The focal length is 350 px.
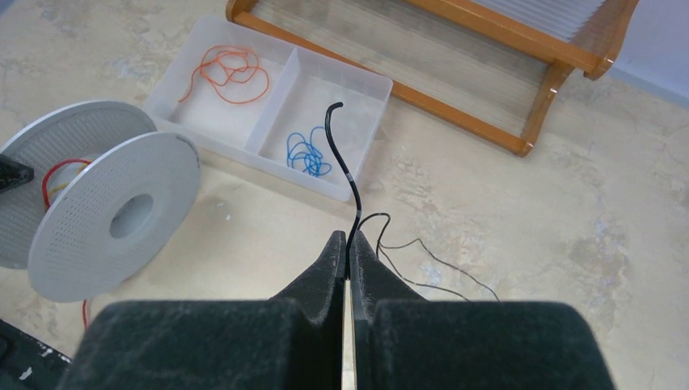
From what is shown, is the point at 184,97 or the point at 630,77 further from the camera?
the point at 630,77

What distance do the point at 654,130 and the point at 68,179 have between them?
0.772m

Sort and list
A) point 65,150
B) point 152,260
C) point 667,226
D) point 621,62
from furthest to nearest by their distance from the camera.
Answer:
point 621,62
point 667,226
point 152,260
point 65,150

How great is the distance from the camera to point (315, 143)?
0.503 metres

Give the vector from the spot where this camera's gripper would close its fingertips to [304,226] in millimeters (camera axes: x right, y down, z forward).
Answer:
(-61, 19, 324)

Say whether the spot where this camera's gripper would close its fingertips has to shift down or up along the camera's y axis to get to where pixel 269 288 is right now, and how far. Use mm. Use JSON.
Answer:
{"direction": "down", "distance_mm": 96}

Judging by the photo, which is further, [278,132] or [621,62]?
[621,62]

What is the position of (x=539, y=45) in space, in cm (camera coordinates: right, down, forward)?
(20.7, -17.1, 38.4)

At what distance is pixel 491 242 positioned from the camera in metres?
0.478

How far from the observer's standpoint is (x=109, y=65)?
20.77 inches

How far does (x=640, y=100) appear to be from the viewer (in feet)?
1.818

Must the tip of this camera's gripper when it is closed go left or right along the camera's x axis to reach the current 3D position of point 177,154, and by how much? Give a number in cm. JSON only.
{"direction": "left", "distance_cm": 18.5}

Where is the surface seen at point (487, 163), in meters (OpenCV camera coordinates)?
(0.197, -0.054, 0.510)

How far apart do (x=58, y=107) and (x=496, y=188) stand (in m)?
0.642

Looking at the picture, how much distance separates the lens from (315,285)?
8.7cm

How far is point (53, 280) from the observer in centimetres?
31.0

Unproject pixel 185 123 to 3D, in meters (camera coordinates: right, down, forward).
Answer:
(-0.238, -0.112, 0.505)

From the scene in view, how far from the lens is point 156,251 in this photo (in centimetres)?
44.2

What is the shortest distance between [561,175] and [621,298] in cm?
18.1

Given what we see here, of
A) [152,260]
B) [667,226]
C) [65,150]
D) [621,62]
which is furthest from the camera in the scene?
[621,62]

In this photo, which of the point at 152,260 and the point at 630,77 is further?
the point at 630,77

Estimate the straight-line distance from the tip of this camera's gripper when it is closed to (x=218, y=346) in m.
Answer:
0.119

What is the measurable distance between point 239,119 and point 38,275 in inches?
11.78

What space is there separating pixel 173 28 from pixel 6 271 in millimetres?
407

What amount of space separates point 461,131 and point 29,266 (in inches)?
20.15

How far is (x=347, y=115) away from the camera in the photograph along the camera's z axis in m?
0.519

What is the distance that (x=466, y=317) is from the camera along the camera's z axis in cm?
3.3
